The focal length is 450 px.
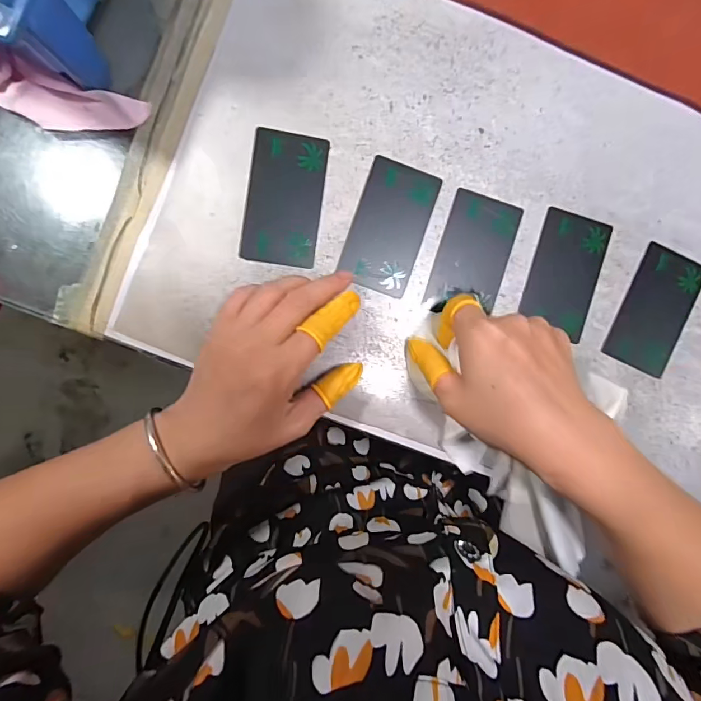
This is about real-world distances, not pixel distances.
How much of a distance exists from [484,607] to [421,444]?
4.94 inches

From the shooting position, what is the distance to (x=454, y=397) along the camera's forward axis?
0.841 ft

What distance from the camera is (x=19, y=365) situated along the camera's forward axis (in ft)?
3.446

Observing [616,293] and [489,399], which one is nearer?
[489,399]

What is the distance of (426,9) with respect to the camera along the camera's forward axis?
301mm

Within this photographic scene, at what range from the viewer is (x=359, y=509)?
37.0cm

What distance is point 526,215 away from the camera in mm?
309

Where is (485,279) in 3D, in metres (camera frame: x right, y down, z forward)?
(0.093, -0.049, 0.308)

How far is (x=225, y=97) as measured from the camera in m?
0.292

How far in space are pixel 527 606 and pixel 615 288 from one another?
0.737ft

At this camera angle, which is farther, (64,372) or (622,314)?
(64,372)

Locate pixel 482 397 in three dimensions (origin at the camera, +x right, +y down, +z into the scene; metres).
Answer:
(0.072, 0.026, 0.242)

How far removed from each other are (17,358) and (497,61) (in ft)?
3.843

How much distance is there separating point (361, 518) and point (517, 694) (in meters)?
0.193

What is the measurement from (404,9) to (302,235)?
168 mm

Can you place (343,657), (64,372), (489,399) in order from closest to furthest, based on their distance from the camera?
(343,657) < (489,399) < (64,372)

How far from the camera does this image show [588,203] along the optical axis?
0.312 metres

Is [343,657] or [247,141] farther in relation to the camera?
[247,141]

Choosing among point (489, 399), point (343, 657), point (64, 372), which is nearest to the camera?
point (343, 657)

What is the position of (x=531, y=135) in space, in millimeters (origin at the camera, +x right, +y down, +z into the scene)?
(124, -148, 307)

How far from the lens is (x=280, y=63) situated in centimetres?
29.5

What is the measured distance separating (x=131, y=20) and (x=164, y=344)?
0.222 meters

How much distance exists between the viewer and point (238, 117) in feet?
0.959
